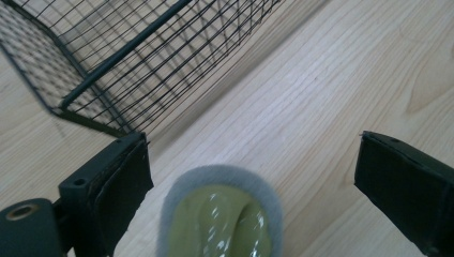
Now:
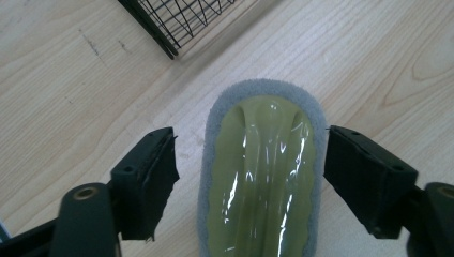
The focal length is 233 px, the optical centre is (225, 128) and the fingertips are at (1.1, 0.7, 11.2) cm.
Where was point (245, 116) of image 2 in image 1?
[190, 213]
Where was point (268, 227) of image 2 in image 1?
out of view
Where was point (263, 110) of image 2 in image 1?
[207, 209]
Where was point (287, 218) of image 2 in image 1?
out of view
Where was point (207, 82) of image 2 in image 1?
[167, 164]
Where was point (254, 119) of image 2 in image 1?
[197, 217]
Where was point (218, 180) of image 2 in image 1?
out of view
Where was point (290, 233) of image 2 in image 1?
out of view
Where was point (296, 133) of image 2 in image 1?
[244, 226]
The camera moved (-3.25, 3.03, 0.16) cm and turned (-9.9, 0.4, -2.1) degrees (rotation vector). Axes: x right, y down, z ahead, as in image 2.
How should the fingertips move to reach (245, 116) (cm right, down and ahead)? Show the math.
In image 1: (190, 213)
Lens distortion: small
Corrected for the turn = (190, 213) rotated by (9.9, -0.4, 2.1) degrees = (188, 168)
Shift in x = 188 - 245 = -57 px
Pixels from centre = 188 - 225 = -37 px
Depth = (focal length * move right - pixels from centre * move ahead) / shift = (233 * (-3.25) - (-37) * 0.16) / (-57) = (-757.25 - (-5.92)) / (-57) = -751.33 / (-57) = 13.2 cm
Right of the camera = (x - centre x) * depth / focal length = (245 - 225) * 13.2 / 233 = 1.1 cm
Down from the camera = (y - centre y) * depth / focal length = (116 - 128) * 13.2 / 233 = -0.7 cm
From the fingertips = (right, down, depth) - fingertips = (1.1, -0.7, 13.2) - (1.1, 0.7, 11.2) = (0.0, -1.4, 2.0) cm
Would the fingertips close on that exact spot? no
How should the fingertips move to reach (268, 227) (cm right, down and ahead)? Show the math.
In image 1: out of view, so can't triangulate
Depth ≈ 12.0 cm
Right of the camera = (x - centre x) * depth / focal length = (268 - 225) * 12.0 / 233 = 2.2 cm
Down from the camera = (y - centre y) * depth / focal length = (227 - 128) * 12.0 / 233 = 5.1 cm
From the fingertips = (right, down, depth) - fingertips = (2.2, 5.1, 12.0) - (1.1, 0.7, 11.2) = (1.1, 4.4, 0.8) cm
Would the fingertips close on that exact spot? no
